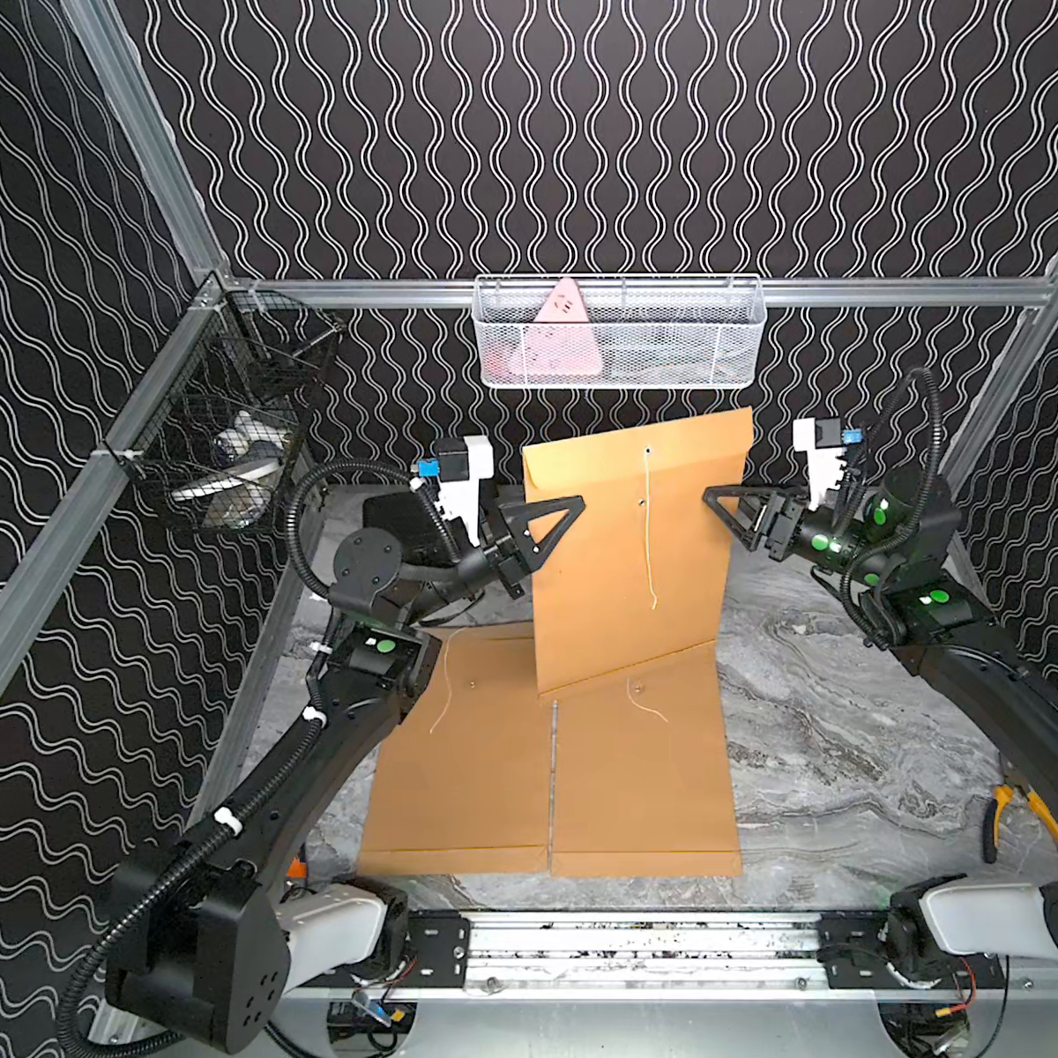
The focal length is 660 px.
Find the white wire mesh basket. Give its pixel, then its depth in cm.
(714, 331), 86.1 cm
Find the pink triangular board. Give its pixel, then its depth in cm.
(561, 341), 88.0 cm
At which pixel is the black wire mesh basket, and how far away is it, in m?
(216, 444), 0.852 m
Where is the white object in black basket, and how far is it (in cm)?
(249, 453), 88.0 cm
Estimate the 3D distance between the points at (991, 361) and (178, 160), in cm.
119.4
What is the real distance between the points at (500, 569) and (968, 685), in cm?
39.8
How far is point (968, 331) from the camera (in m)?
1.02
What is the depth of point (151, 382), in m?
0.79
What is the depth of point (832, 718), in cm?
94.4
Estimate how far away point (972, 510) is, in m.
1.18
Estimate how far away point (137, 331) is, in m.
0.79
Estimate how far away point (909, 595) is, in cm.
59.1
